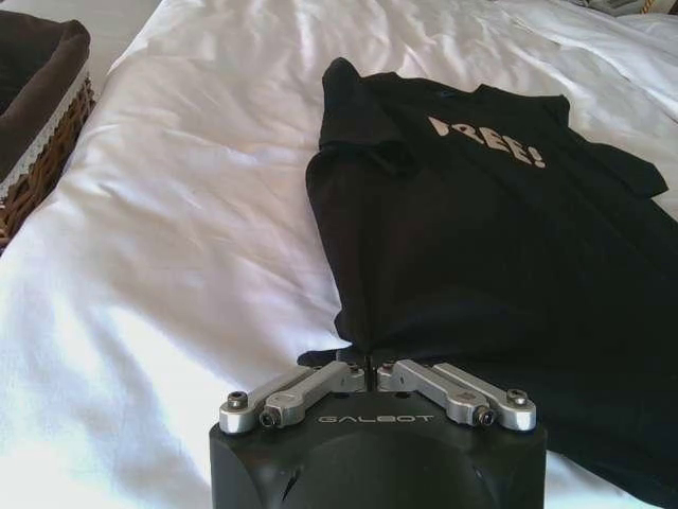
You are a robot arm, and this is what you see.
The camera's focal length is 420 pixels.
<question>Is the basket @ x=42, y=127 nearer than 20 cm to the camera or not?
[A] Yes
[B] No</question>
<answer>B</answer>
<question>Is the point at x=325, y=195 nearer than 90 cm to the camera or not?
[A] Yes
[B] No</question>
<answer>A</answer>
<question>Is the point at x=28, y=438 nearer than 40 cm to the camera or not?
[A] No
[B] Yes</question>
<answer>B</answer>
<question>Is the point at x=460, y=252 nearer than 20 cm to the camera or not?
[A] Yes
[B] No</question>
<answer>B</answer>
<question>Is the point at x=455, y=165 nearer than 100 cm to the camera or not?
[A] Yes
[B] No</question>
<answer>A</answer>
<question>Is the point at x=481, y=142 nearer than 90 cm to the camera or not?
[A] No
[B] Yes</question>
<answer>B</answer>
